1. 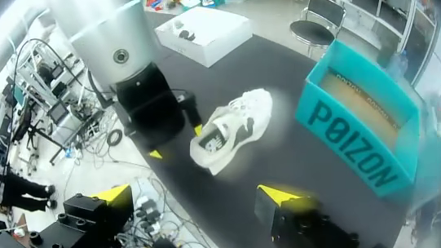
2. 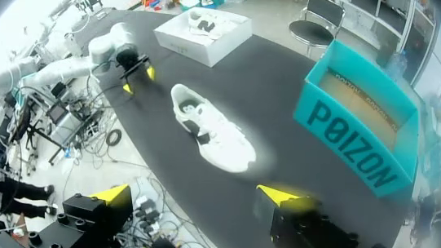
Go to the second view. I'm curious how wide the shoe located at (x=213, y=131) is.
About 9.9 centimetres
